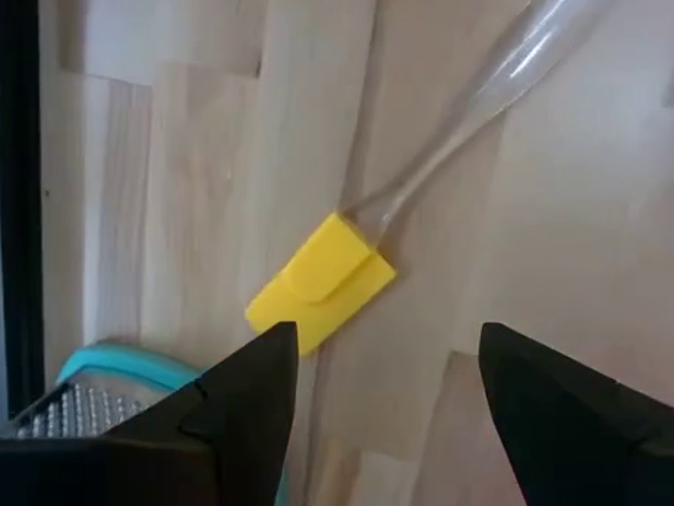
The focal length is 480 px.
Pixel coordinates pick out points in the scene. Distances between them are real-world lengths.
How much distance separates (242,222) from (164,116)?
5.0cm

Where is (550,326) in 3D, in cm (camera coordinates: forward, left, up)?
(16.5, -7.5, -2.6)

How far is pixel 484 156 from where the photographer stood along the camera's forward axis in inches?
6.22

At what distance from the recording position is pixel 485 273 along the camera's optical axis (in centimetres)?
16.7

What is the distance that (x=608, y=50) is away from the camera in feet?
0.47

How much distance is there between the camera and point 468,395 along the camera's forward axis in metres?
0.18

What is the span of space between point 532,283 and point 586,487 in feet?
0.34

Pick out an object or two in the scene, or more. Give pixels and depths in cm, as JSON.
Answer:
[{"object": "yellow-headed spatula", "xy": [323, 279], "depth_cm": 17.6}]

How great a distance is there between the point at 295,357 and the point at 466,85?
0.352ft

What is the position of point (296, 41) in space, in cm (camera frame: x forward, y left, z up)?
(16.6, 1.4, 7.3)

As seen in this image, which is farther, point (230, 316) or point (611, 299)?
point (230, 316)

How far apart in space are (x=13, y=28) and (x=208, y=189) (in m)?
0.10

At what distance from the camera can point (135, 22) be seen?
0.588 feet

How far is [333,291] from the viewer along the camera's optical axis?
0.18 metres

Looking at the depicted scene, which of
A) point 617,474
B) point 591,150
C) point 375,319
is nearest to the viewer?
point 617,474

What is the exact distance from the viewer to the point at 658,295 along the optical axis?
154 millimetres

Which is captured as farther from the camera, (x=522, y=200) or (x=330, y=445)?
(x=330, y=445)

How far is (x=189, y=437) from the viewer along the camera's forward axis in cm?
5.8
